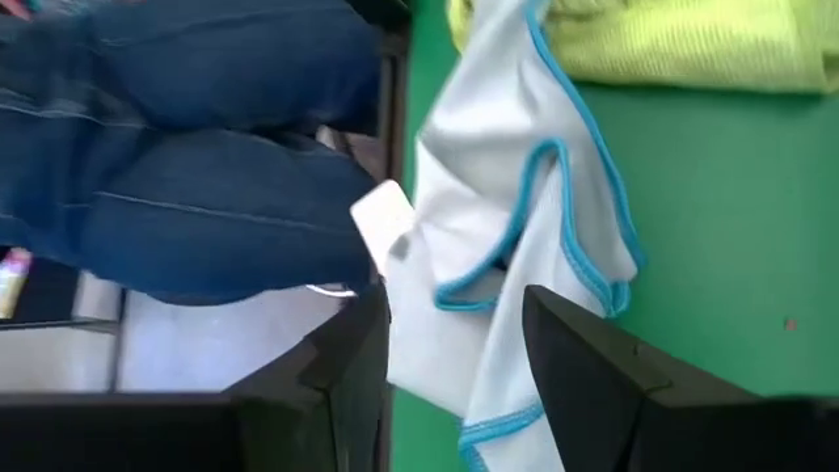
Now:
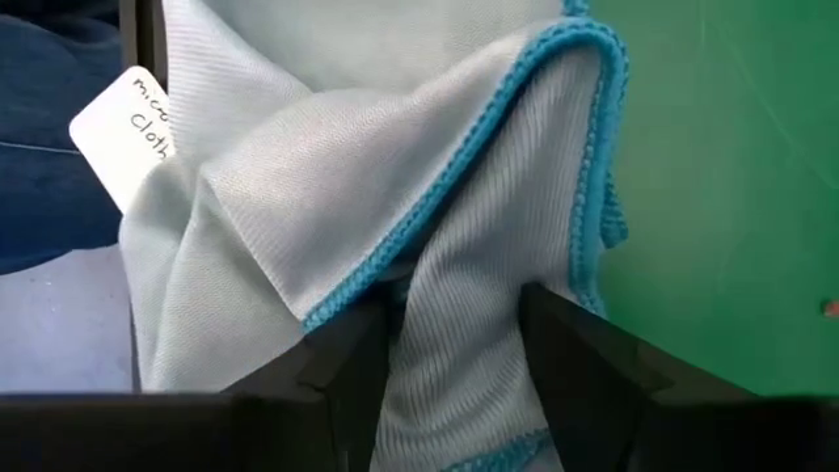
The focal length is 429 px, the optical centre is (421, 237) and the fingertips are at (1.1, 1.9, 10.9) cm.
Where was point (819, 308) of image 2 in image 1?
[783, 323]
